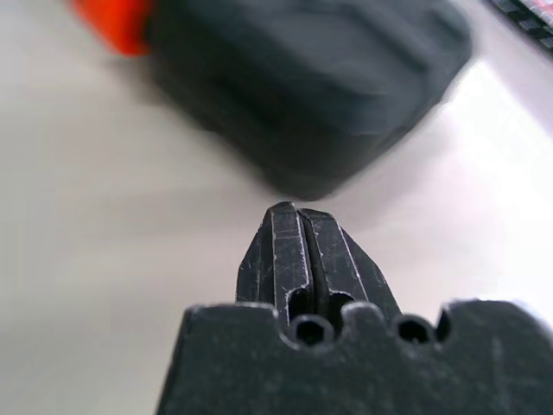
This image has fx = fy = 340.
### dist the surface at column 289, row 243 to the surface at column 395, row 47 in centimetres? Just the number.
12.9

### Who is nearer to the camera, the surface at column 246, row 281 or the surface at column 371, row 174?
surface at column 246, row 281

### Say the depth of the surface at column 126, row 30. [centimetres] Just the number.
14.9

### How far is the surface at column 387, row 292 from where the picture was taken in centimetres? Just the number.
6.5

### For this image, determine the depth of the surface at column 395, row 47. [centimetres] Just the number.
16.0

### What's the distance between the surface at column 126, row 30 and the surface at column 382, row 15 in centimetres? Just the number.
11.9

